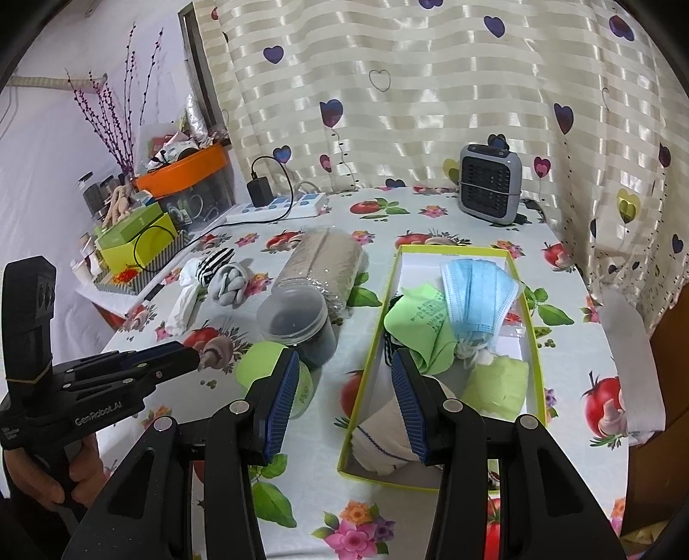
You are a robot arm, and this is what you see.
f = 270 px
| estimated depth of point x=220, y=327 | 33.6 cm. |
| point x=544, y=139 vs point x=382, y=412 depth delta | 19.8 cm. |
| point x=239, y=281 z distance from camera | 34.8 cm. |
| measured distance point x=220, y=327 to point x=560, y=273 | 48.8 cm. |
| farther from lens, point x=441, y=397 or point x=533, y=138 | Point x=533, y=138. |
| depth of point x=560, y=273 | 28.1 cm. |
| estimated 3D distance, point x=239, y=281 to point x=382, y=412 | 26.4 cm. |
